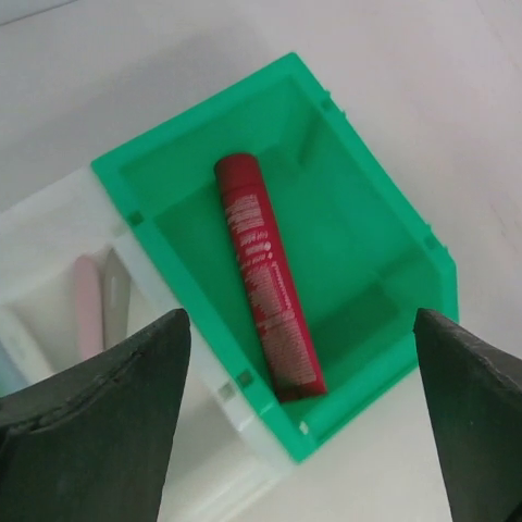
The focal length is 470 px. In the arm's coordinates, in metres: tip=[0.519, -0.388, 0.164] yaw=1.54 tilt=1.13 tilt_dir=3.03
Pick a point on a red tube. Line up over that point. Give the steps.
Red tube: at (284, 336)
Spot straight below the gripper: (274, 343)
Gap right in the picture: about 0.005 m
Gap up in the picture: about 0.003 m
Picture right, in the arm's axes = (cos(yaw), sin(yaw)) = (cos(1.54), sin(1.54)) = (0.031, 1.000)
Picture up, in the arm's axes = (-sin(yaw), cos(yaw)) = (-1.000, 0.031)
Move = gap right * picture right + gap up * picture up = 0.005 * (0.031, 1.000) + 0.003 * (-1.000, 0.031) = (-0.003, 0.005) m
Goal = tip + move = (0.519, -0.388) + (-0.003, 0.005) = (0.516, -0.383) m
Length of the move = sqrt((-0.003)^2 + 0.005^2) = 0.006 m
Lined up already (within 0.02 m)? 0.006 < 0.02, so yes
